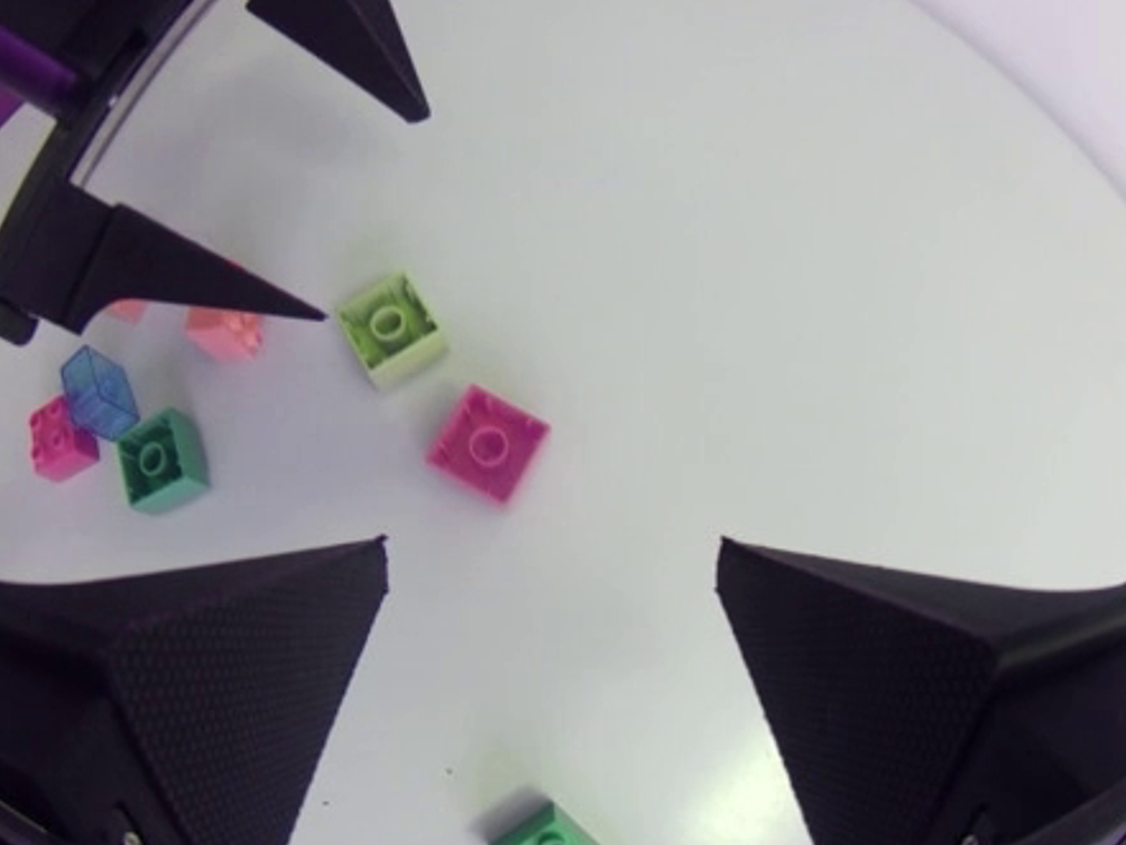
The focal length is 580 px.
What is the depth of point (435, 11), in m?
0.30
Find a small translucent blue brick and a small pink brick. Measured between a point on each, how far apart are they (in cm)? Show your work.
Small translucent blue brick: at (103, 407), depth ≈ 18.7 cm
Small pink brick: at (488, 442), depth ≈ 19.7 cm
Offset across the image ≈ 16.7 cm
Depth offset = 19.7 − 18.7 = 1.0 cm
Total distance = √(offset across the image² + depth offset²) = √(16.7² + 1.0²) = 16.7 cm
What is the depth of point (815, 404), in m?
0.22
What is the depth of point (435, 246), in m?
0.24
